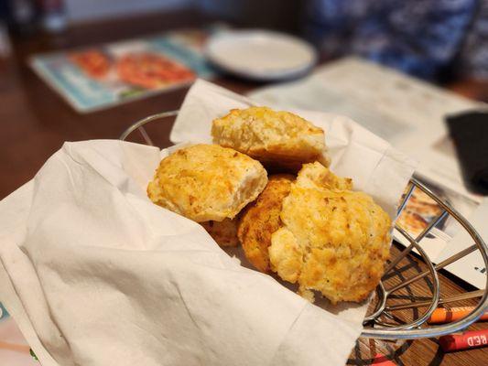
Actual length of the round white plate at (261, 54), please. Answer in a sentence.
Answer:
At its longest, the round white plate at (261, 54) measures roughly 7.1 inches.
How far does the round white plate at (261, 54) lie from the point of view of this shot? Answer in a sentence.
Answer:
Measured from the camera, the round white plate at (261, 54) is 35.2 inches away.
What's the camera depth reading for the paper menu at (125, 68)? Answer in a sentence.
Answer:
The distance from the camera to the paper menu at (125, 68) is 32.8 inches.
